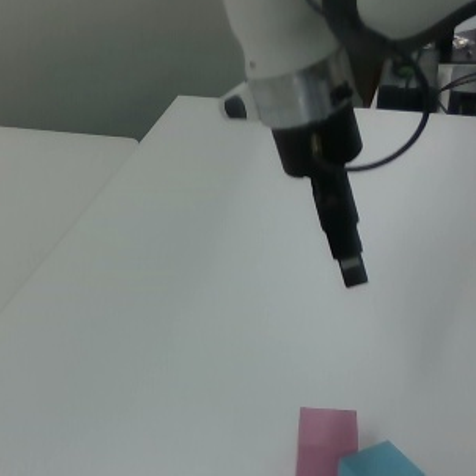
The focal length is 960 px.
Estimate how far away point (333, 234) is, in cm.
86.5
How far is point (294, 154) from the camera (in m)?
0.870
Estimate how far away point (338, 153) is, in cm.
86.2
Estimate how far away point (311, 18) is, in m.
0.800
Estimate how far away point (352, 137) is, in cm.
86.5
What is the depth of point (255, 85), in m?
0.847
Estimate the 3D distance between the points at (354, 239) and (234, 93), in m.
0.176
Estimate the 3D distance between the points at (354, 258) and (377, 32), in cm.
23.6
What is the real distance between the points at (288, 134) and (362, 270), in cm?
14.8
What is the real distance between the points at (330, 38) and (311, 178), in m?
0.123
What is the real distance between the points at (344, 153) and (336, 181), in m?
0.026
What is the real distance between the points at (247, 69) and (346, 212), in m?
0.154
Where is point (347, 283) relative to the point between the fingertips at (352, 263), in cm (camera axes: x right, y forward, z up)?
-1.5, -4.2, -2.4
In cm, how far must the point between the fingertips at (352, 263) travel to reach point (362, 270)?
5.2
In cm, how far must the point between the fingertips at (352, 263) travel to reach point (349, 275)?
5.9
